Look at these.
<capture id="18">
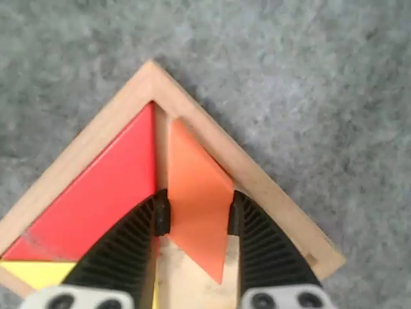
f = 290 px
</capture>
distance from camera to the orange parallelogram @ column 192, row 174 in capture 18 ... 11.3 cm
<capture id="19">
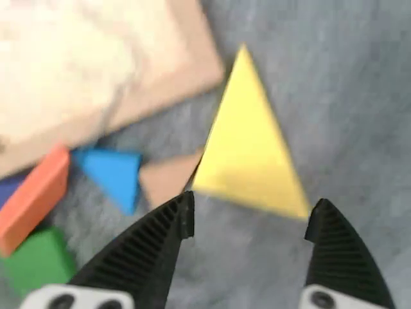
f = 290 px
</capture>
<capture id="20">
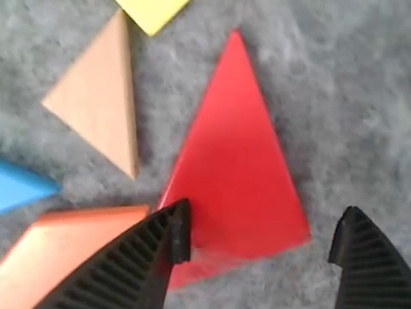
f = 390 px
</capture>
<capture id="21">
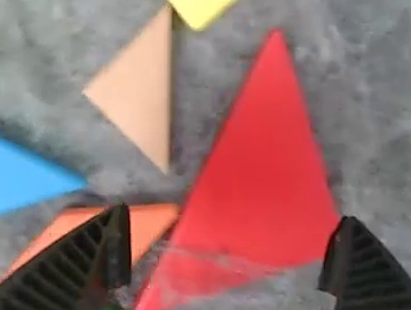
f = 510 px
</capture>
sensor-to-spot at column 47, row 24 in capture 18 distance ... 10.7 cm
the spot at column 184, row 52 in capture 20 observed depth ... 11.5 cm
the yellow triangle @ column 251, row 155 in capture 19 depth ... 15.1 cm
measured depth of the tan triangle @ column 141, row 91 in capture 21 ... 14.6 cm
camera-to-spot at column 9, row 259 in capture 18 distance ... 12.9 cm
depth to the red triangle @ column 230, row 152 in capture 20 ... 11.8 cm
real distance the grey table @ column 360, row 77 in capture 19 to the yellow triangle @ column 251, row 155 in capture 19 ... 6.5 cm
